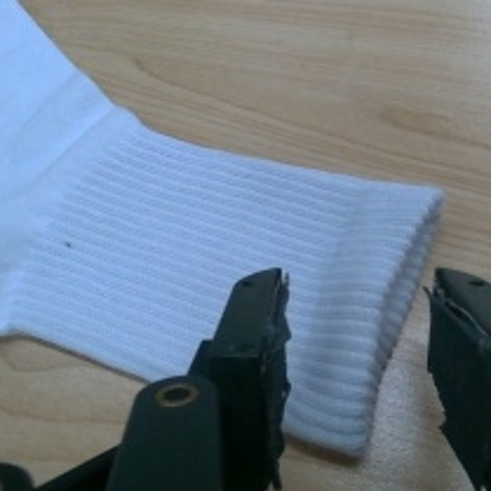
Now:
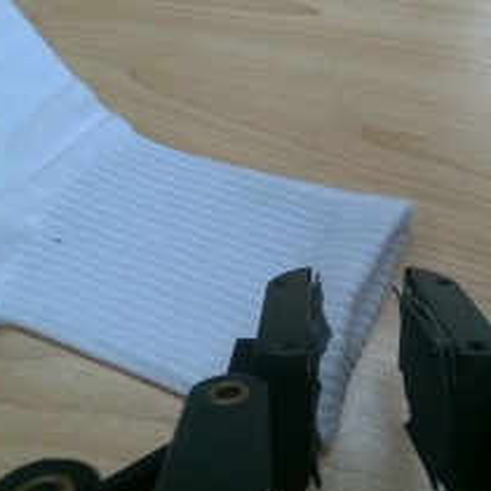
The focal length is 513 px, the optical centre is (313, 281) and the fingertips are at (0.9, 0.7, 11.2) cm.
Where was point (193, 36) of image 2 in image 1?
[199, 19]
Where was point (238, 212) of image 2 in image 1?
[254, 206]
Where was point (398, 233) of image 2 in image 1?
[427, 223]
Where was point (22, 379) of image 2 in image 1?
[38, 391]
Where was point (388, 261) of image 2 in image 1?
[418, 254]
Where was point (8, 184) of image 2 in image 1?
[13, 186]
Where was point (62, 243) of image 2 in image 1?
[72, 246]
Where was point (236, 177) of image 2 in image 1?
[250, 169]
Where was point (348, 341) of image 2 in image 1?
[379, 343]
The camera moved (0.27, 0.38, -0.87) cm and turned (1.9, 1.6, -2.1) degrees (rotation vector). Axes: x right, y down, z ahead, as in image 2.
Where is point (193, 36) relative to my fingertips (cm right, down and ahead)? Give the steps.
In image 1: (199, 19)
Lens distortion: small
Corrected for the turn = (199, 19) rotated by (-1.9, -1.6, 2.1) degrees = (195, 34)
Shift in x = 195 - 193 = 2 px, too small to triangulate
Depth by eye ~ 19.5 cm
Right of the camera = (x - centre x) * depth / focal length = (193 - 313) * 19.5 / 513 = -4.6 cm
Down from the camera = (y - centre y) * depth / focal length = (36 - 281) * 19.5 / 513 = -9.3 cm
Offset = (right, down, depth) - fingertips = (-4.6, -9.3, 19.5) - (0.9, 0.7, 11.2) = (-5.5, -10.0, 8.3) cm
Between the fingers? no
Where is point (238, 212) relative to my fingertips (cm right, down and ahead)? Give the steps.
In image 1: (254, 206)
Lens distortion: small
Corrected for the turn = (254, 206) rotated by (-1.9, -1.6, 2.1) degrees = (242, 221)
Shift in y = 221 - 212 = 9 px, too small to triangulate
Depth by eye ~ 15.9 cm
Right of the camera = (x - centre x) * depth / focal length = (238 - 313) * 15.9 / 513 = -2.3 cm
Down from the camera = (y - centre y) * depth / focal length = (212 - 281) * 15.9 / 513 = -2.1 cm
Offset = (right, down, depth) - fingertips = (-2.3, -2.1, 15.9) - (0.9, 0.7, 11.2) = (-3.2, -2.8, 4.7) cm
Between the fingers? no
